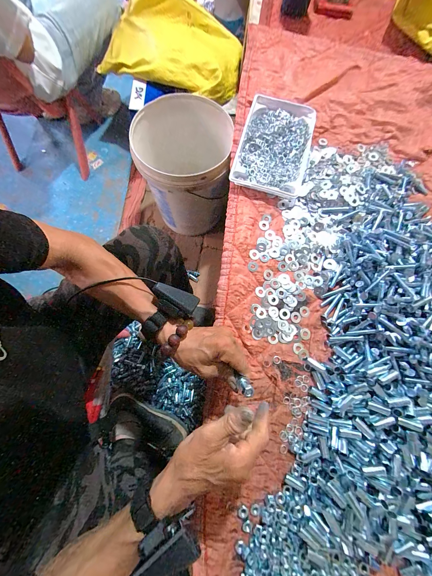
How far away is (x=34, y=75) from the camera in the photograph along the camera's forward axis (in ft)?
2.10

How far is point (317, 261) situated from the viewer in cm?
47.0

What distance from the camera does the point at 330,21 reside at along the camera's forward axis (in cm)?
55.6

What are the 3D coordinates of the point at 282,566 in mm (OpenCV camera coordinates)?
(103, 430, 348)

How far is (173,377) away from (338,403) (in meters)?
0.54

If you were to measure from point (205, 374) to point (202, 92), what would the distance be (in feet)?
2.69

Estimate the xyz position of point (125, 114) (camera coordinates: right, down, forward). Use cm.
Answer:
(-39.1, -74.9, 97.4)

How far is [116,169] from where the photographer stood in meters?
1.02

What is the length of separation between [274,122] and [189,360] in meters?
0.54

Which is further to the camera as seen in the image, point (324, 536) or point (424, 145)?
point (424, 145)

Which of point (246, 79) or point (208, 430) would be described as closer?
point (208, 430)

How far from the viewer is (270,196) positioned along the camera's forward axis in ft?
1.61

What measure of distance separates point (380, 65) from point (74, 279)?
837mm

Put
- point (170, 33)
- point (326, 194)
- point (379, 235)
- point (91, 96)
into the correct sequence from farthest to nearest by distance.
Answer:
point (91, 96)
point (170, 33)
point (326, 194)
point (379, 235)

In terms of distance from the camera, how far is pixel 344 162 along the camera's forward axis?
0.51 metres

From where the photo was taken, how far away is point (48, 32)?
2.077 feet

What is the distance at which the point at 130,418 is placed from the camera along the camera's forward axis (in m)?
0.64

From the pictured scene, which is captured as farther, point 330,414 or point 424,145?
point 424,145

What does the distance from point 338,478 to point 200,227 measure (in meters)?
0.81

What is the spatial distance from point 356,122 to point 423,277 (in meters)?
0.38

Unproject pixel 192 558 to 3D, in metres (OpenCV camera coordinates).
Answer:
(-0.038, 0.426, 0.357)

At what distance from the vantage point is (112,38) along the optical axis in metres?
0.72

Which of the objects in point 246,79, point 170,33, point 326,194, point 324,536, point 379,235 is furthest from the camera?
point 170,33
